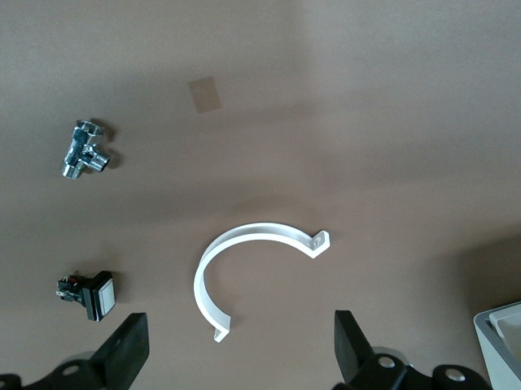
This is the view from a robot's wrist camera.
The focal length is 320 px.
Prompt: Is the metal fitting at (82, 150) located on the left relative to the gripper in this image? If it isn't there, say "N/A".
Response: Yep.

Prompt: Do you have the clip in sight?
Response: Yep.

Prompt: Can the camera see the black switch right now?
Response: Yep.

